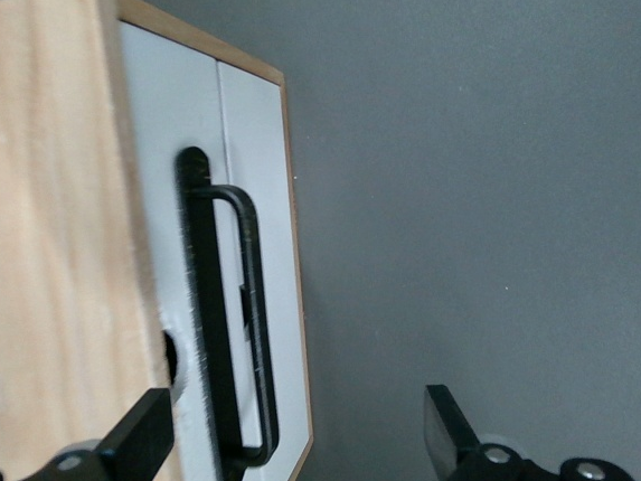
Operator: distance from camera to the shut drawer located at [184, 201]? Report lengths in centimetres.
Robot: 22.3
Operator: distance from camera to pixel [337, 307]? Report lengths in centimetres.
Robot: 39.4
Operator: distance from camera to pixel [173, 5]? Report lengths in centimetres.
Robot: 38.7
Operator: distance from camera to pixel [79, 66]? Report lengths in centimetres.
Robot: 17.7
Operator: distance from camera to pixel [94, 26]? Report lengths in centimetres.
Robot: 17.2
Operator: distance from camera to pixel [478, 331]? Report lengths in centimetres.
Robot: 36.3
